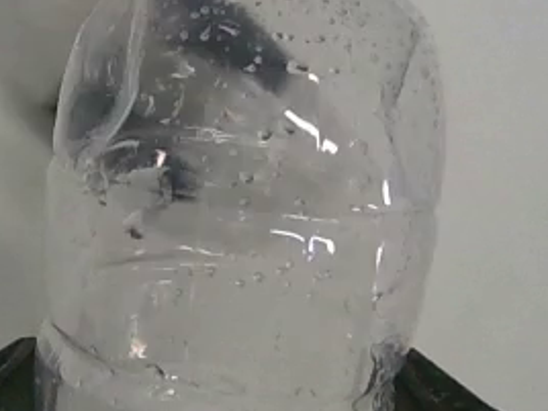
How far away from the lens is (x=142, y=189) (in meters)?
0.117

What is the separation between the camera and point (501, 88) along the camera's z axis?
0.339m

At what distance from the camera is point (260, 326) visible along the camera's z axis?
117 mm

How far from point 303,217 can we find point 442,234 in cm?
23.1

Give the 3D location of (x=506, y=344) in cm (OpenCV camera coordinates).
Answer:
(10.6, 6.4, 36.7)

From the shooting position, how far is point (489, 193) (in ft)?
1.134

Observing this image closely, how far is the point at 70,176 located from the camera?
12.3cm

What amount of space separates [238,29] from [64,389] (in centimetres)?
6.2

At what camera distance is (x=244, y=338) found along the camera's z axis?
0.117 metres

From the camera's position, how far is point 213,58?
116 mm

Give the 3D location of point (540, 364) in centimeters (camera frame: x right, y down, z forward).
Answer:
(12.7, 7.7, 38.2)

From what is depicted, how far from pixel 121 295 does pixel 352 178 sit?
0.038m

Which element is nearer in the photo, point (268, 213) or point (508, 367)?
point (268, 213)

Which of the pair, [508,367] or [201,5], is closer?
[201,5]

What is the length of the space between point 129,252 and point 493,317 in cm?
27.4

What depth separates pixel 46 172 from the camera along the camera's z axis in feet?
0.799

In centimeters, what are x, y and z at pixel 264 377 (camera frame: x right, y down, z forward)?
(-0.1, 2.6, 11.9)

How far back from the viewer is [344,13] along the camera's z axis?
0.390 feet

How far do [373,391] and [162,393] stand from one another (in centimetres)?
3.5
